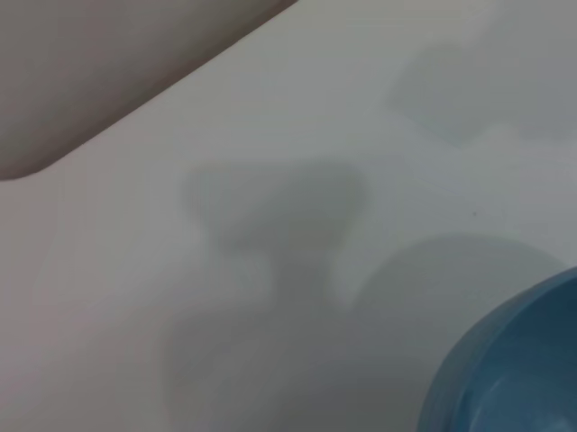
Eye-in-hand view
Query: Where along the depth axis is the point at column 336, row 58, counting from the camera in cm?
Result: Around 35 cm.
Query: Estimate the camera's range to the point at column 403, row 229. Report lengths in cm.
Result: It's about 31 cm away.
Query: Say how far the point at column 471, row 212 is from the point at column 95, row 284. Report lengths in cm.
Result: Just about 21 cm.
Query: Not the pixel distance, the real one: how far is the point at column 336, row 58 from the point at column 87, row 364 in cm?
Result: Somewhere around 23 cm.
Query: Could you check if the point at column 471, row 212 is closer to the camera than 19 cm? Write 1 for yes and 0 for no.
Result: 0
